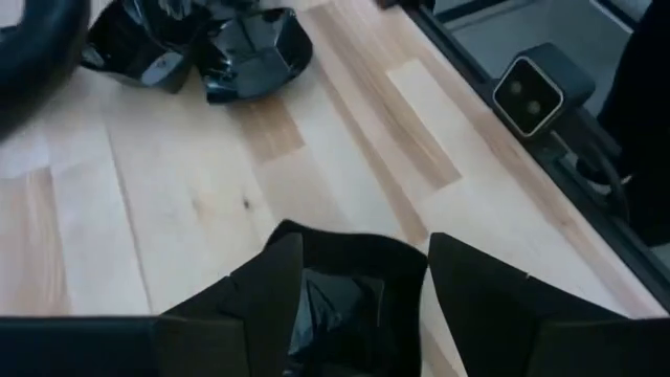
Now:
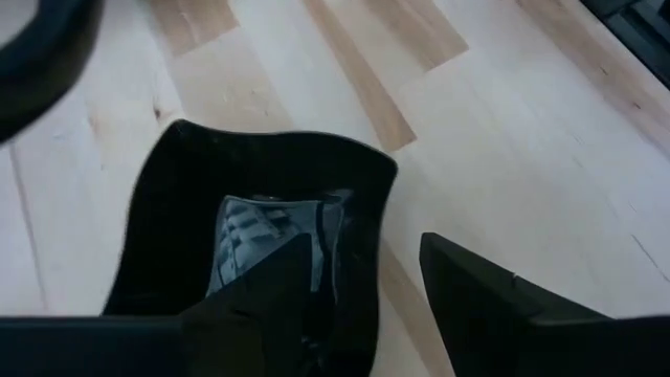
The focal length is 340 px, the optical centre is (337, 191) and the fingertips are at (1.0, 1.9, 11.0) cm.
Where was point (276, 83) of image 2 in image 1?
[335, 192]
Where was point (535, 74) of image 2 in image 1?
[503, 199]
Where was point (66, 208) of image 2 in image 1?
[175, 269]
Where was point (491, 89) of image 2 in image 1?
[477, 207]
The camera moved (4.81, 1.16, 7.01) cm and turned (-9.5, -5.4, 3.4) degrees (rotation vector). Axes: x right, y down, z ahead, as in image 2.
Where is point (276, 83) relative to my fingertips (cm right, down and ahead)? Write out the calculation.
Match in image 1: (335, 192)
Lens distortion: small
Corrected for the turn = (335, 192) rotated by (9.5, 5.4, -3.4) degrees = (366, 134)
Shift in x = 366 − 276 = 90 px
Pixels from centre = 366 − 337 = 29 px
Depth = (focal length × move right − pixels from centre × move ahead) ÷ shift = (340 × 4.81 − 29 × 7.01) ÷ 90 = (1635.4 − 203.29) ÷ 90 = 1432.11 ÷ 90 = 15.9 cm
Right of the camera = (x − centre x) × depth ÷ focal length = (276 − 337) × 15.9 ÷ 340 = -2.9 cm
Down from the camera = (y − centre y) × depth ÷ focal length = (83 − 191) × 15.9 ÷ 340 = -5.1 cm
From the fingertips = (right, down, depth) − fingertips = (-2.9, -5.1, 15.9) − (1.0, 1.9, 11.0) = (-3.9, -7.0, 4.9) cm
If I closed now, would that point be between the fingertips? no
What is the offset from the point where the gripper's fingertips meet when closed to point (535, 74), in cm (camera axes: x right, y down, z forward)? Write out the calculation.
Match in image 1: (503, 199)
Lens distortion: small
Corrected for the turn = (503, 199) rotated by (9.5, 5.4, -3.4) degrees = (546, 130)
Shift in y = 130 − 74 = 56 px
Pixels from centre = 130 − 191 = -61 px
Depth = (focal length × move down − pixels from centre × move ahead) ÷ shift = (340 × 1.16 − (-61) × 7.01) ÷ 56 = (394.4 − (-427.61)) ÷ 56 = 822.01 ÷ 56 = 14.7 cm
Right of the camera = (x − centre x) × depth ÷ focal length = (535 − 337) × 14.7 ÷ 340 = 8.6 cm
Down from the camera = (y − centre y) × depth ÷ focal length = (74 − 191) × 14.7 ÷ 340 = -5.1 cm
From the fingertips = (right, down, depth) − fingertips = (8.6, -5.1, 14.7) − (1.0, 1.9, 11.0) = (7.6, -7.0, 3.7) cm
If I closed now, would that point be between the fingertips? no
